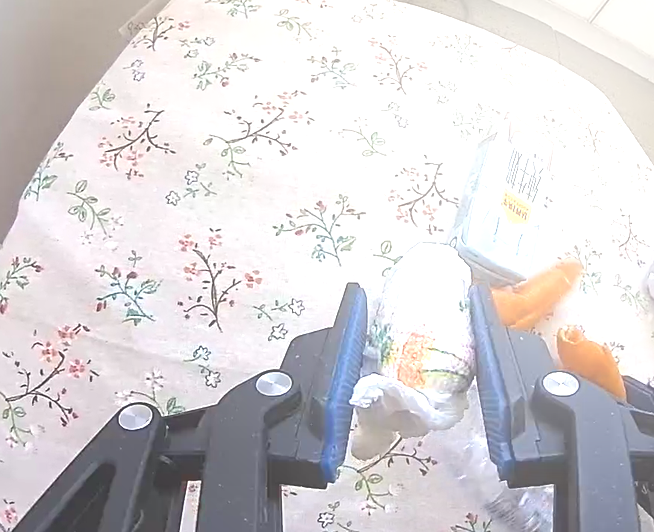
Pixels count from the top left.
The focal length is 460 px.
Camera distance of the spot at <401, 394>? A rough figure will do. I'd estimate 9 centimeters.
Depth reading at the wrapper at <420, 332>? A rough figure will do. That's 10 centimeters.
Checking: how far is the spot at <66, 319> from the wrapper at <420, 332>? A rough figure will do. Roughly 21 centimeters.
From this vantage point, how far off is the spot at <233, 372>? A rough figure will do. About 24 centimeters from the camera.
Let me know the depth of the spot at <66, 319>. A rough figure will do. It's 23 centimeters away.
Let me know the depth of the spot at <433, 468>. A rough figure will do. About 24 centimeters.
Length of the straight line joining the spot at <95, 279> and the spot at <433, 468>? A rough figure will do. Roughly 22 centimeters in a straight line.
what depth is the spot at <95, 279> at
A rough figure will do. The camera is 24 centimeters from the spot at <95, 279>.
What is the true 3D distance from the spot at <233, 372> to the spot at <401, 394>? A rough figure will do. I'd say 17 centimeters.
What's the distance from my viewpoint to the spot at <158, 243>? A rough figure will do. The depth is 26 centimeters.
